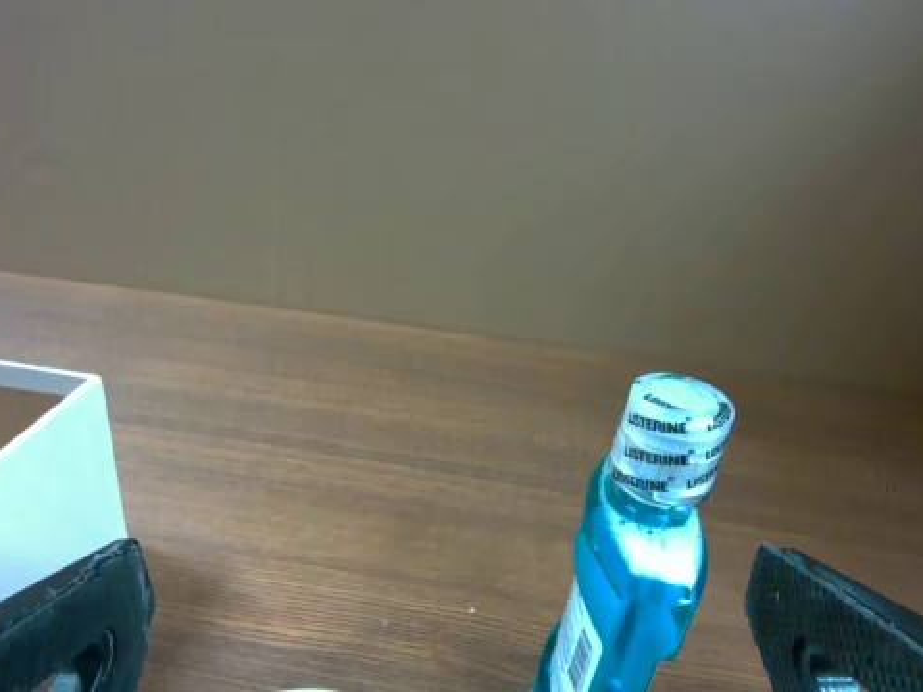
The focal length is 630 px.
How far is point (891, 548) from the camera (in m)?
0.409
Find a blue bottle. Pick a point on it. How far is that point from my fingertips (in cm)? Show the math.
Where the fingertips would meet: at (464, 572), depth ~ 9.5 cm
Blue bottle: at (639, 544), depth ~ 18.8 cm
Ahead = object depth - fingertip depth = 18.8 - 9.5 = 9.3 cm
Right of the fingertips ~ 5.3 cm
Down from the fingertips ~ 2.6 cm
Straight-line distance = sqrt(ahead**2 + right**2 + down**2) = sqrt(9.3**2 + 5.3**2 + 2.6**2) = 11.0 cm
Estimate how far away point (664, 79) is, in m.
0.524
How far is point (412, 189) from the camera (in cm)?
57.7
